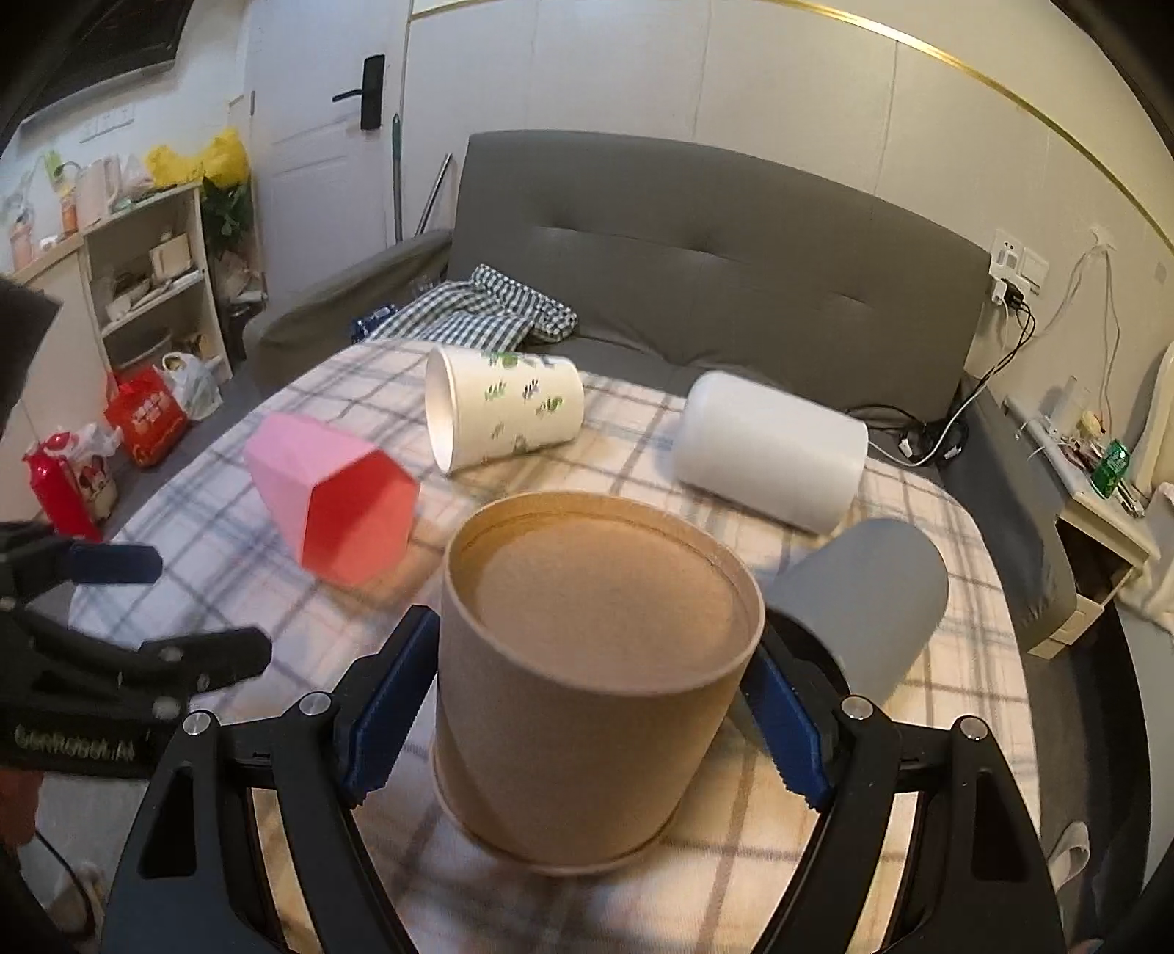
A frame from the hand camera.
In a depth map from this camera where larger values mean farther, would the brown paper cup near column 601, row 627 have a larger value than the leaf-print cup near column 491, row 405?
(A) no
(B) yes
A
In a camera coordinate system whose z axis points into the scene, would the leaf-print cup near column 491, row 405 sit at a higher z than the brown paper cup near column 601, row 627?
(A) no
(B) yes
B
